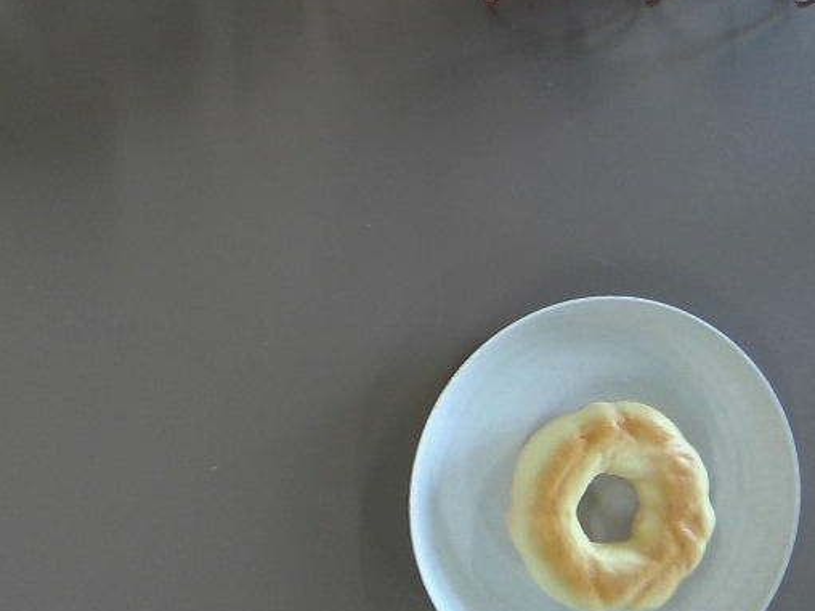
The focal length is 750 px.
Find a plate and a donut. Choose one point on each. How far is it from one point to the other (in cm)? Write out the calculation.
Plate: pixel (573, 355), depth ≈ 38.9 cm
Donut: pixel (626, 440), depth ≈ 36.4 cm
Gap across the image ≈ 4.3 cm
Depth gap = 38.9 - 36.4 = 2.5 cm
Distance = √(gap across the image² + depth gap²) = √(4.3² + 2.5²) = 5.0 cm
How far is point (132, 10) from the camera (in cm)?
37.8
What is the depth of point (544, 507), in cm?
35.8
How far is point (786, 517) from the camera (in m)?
0.381
